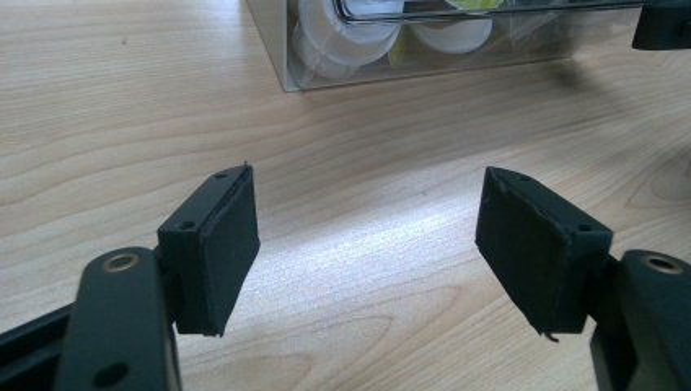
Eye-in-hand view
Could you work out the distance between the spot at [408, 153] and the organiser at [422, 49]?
Approx. 0.061 m.

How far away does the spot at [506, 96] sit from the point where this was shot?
Approx. 0.258 m.

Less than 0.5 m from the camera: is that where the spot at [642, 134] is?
Yes.

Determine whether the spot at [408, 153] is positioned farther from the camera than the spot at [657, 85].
No.

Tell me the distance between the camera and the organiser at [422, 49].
Approx. 0.207 m.

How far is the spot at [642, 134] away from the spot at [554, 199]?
Approx. 0.257 m.

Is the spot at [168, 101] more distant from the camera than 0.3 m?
No.

